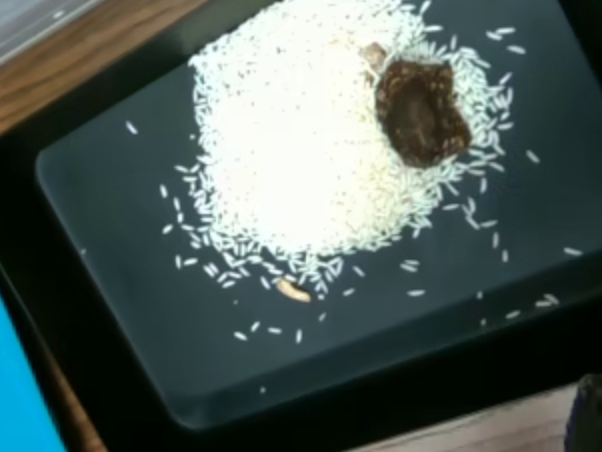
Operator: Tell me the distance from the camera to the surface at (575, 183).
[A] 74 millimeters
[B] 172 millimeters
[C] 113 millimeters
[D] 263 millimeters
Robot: D
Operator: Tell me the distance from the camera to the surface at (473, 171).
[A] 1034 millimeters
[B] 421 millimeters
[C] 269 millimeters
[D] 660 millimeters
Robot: C
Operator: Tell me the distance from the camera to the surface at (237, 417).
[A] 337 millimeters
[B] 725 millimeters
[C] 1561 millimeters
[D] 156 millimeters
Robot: A
